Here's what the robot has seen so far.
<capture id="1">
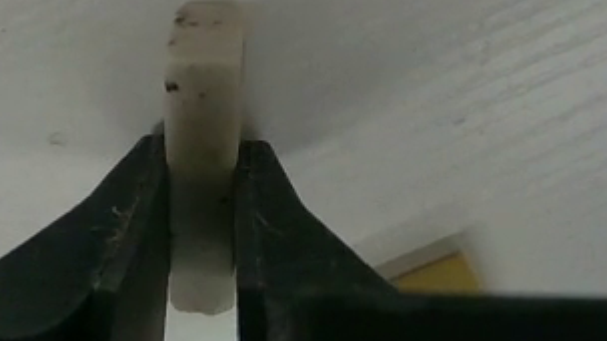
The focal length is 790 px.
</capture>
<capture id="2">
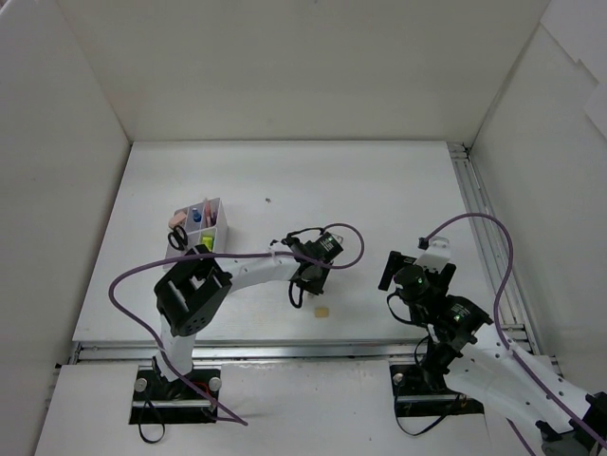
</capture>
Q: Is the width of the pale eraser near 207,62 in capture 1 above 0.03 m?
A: no
